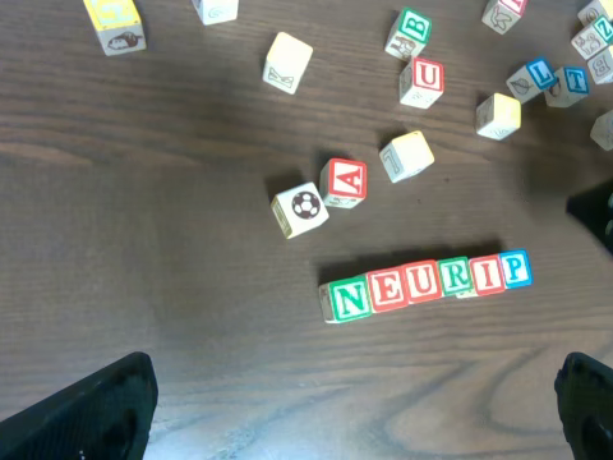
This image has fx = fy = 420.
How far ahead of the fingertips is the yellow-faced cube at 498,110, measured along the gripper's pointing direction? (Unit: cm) About 32.4cm.
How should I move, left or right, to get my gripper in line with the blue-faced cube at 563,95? Right, as far as I can tell.
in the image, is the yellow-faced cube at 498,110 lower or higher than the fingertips The yellow-faced cube at 498,110 is higher in the image.
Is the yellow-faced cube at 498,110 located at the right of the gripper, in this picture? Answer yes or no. yes
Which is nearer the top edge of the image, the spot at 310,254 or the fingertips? The spot at 310,254 is closer to the top edge than the fingertips.
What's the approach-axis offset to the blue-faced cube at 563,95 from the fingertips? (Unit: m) The blue-faced cube at 563,95 is 0.377m ahead.
